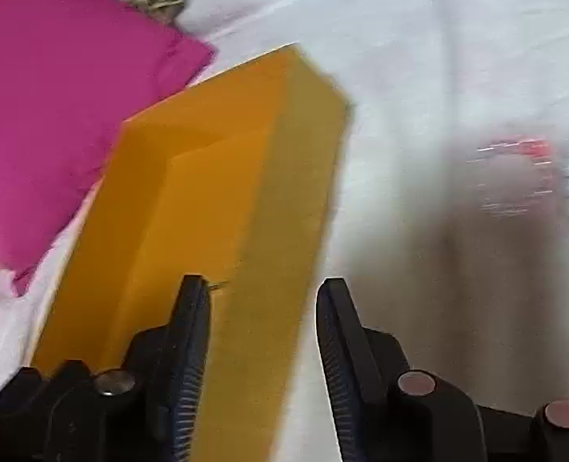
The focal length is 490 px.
Question: what depth is the surface at (250, 418) at
In millimetres, please. A rough figure will do.
Answer: 230

Question: Can you estimate how far the surface at (141, 63) is from the surface at (491, 143) (millimetres)? A rough figure will do.
Answer: 435

Question: For the surface at (491, 143) and the surface at (232, 97), which is farther from the camera?
Answer: surface at (232, 97)

Question: What distance separates the surface at (230, 136) from the camera (millimetres)? A rough figure will do.
Answer: 394

Question: What's the distance from my viewpoint to the surface at (182, 205) (millimetres)? A rough figure will do.
Answer: 400

